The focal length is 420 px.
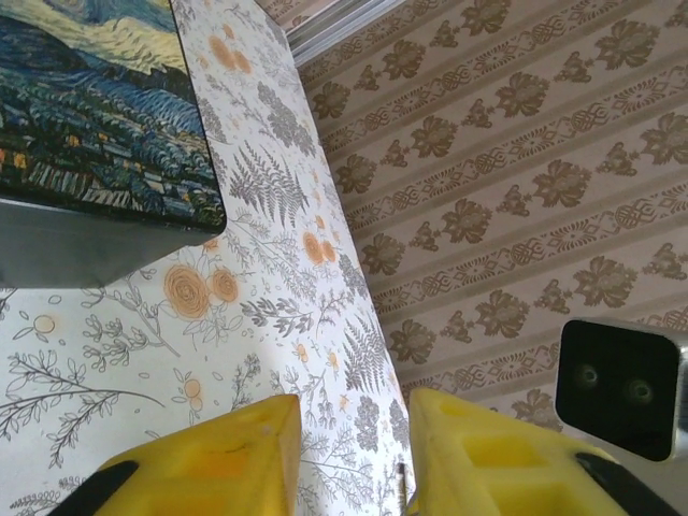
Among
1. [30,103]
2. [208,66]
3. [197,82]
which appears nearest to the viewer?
[30,103]

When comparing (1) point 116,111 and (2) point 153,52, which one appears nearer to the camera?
(1) point 116,111

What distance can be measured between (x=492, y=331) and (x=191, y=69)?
0.489 m

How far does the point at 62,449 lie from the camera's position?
185mm

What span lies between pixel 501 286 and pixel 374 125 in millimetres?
321

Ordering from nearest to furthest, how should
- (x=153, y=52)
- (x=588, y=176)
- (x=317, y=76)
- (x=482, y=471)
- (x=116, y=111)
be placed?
(x=482, y=471) → (x=116, y=111) → (x=153, y=52) → (x=588, y=176) → (x=317, y=76)

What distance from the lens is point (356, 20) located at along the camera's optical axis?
2.253ft

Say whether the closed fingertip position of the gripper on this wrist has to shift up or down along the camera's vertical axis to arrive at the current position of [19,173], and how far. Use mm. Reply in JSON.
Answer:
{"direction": "up", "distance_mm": 60}

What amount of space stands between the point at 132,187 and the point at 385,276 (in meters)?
0.514

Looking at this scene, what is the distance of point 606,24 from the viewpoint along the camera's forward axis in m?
0.553

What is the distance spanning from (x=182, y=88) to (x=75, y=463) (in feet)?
0.611

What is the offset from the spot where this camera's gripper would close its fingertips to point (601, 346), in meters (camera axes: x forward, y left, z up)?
(0.055, -0.089, 0.003)

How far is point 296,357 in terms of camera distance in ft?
1.236

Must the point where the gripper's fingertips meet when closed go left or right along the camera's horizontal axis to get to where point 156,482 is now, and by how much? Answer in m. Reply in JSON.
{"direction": "left", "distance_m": 0.029}

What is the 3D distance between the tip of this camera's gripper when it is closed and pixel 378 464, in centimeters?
39.3

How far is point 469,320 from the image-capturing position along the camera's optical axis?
599mm

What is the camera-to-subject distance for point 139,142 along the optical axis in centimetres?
17.4

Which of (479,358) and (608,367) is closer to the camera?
(608,367)

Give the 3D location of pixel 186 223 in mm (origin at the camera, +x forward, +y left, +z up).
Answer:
(183, 71, 16)

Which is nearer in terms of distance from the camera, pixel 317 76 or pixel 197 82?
pixel 197 82

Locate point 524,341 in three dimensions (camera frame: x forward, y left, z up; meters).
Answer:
(0.568, -0.240, -0.113)

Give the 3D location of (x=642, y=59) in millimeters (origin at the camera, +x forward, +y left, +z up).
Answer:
(535, -380, 257)

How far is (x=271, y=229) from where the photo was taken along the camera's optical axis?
0.421 m

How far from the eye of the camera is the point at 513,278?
0.579 meters

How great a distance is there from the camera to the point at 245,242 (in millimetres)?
372

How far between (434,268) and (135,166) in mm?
506

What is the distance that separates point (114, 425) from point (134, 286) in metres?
0.080
